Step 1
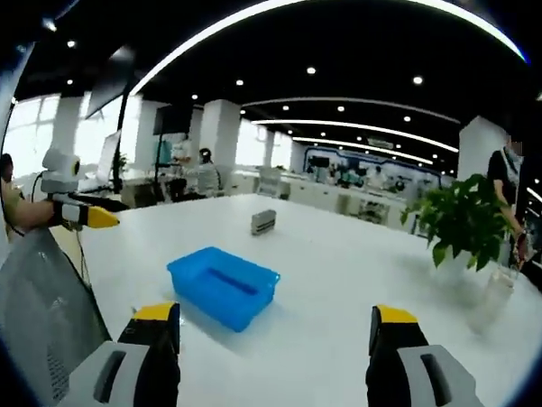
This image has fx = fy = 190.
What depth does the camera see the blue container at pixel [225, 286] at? About 32.9 cm
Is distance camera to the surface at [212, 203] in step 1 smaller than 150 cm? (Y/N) Y
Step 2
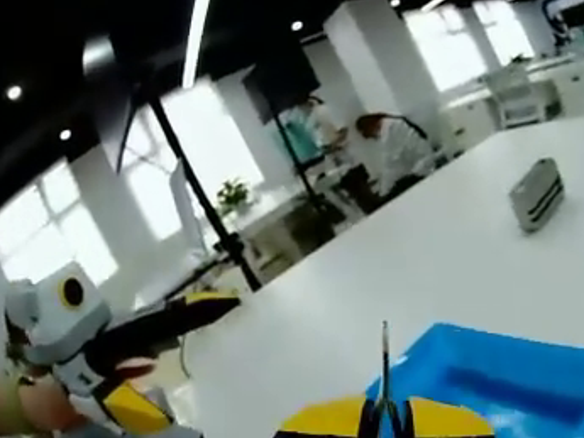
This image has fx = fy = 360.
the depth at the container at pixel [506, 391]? About 21.5 cm
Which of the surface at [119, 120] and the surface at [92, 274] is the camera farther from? The surface at [92, 274]
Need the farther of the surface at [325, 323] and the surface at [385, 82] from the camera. The surface at [385, 82]
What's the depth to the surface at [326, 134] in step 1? About 532.3 cm
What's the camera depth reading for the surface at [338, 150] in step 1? About 531.4 cm
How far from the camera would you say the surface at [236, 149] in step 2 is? About 443.9 cm
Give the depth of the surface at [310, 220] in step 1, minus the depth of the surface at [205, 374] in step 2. 32.2 cm
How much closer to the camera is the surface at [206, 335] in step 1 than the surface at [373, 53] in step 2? 336.5 cm
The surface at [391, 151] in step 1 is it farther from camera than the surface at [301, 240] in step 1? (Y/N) Y
